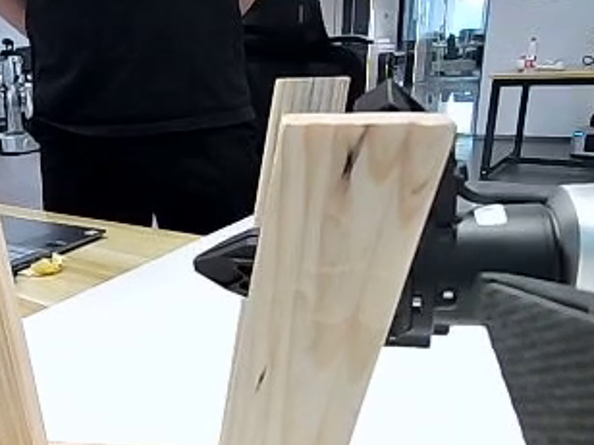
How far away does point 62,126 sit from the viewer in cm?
91.0

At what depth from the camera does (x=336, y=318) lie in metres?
0.146

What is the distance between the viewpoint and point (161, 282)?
67.3cm

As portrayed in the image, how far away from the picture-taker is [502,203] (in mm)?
249

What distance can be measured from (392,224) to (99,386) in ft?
1.209

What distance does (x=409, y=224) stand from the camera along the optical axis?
135 mm

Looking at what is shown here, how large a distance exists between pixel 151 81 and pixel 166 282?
0.376 metres

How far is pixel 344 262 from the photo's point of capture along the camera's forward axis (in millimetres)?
140

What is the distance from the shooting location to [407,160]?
12.9 centimetres

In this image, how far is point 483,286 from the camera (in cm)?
9.9

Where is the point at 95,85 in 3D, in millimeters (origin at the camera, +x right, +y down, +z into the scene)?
(-314, -215, 894)

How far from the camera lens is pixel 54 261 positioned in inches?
28.90

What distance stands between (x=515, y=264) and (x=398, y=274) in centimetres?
10.5

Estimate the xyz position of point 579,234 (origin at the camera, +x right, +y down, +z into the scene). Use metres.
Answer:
(0.093, 0.005, 0.214)

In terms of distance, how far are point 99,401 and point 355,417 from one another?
1.019 feet

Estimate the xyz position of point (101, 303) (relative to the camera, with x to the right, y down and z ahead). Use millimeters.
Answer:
(-210, 86, 601)
